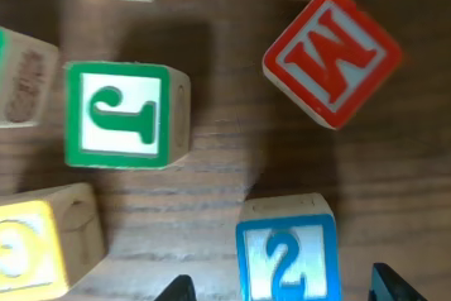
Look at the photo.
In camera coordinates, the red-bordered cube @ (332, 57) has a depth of 12 cm.
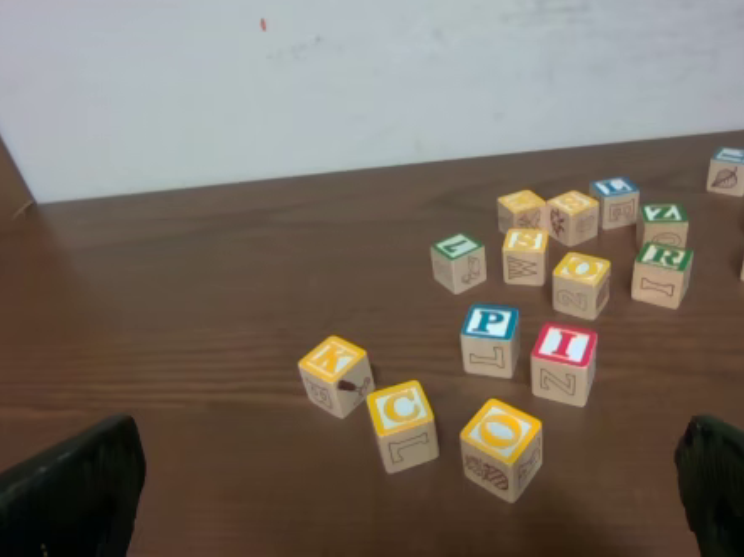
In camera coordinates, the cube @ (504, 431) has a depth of 26 cm.
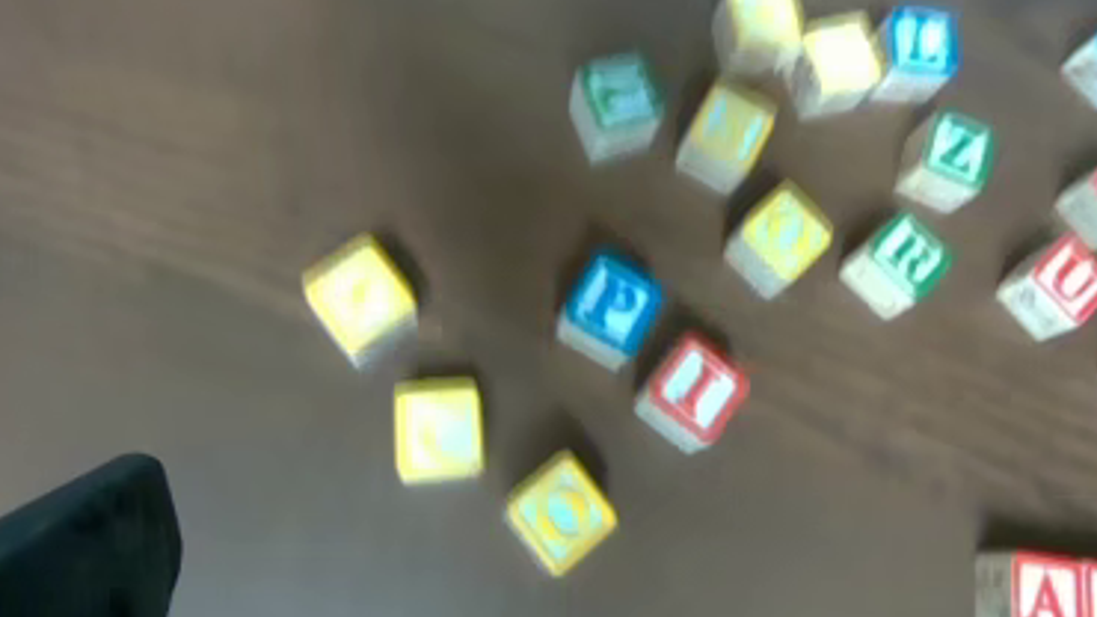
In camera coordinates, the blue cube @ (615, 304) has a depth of 37 cm.
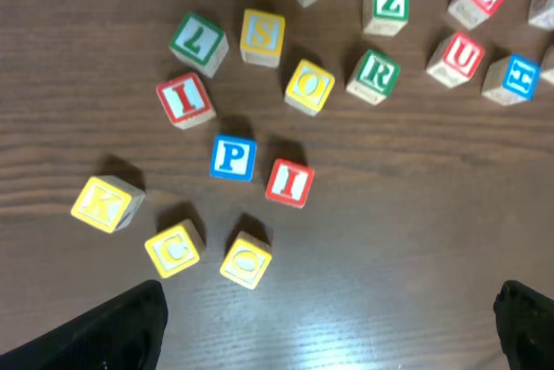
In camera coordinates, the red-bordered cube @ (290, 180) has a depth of 26 cm.
